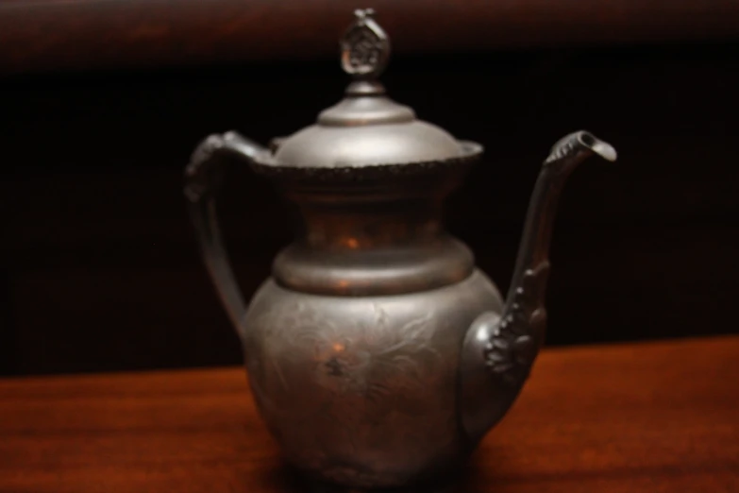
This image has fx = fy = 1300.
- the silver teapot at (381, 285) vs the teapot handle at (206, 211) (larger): the silver teapot
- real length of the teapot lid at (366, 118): 11 centimetres
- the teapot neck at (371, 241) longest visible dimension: 9 centimetres
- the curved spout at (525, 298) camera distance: 60 centimetres
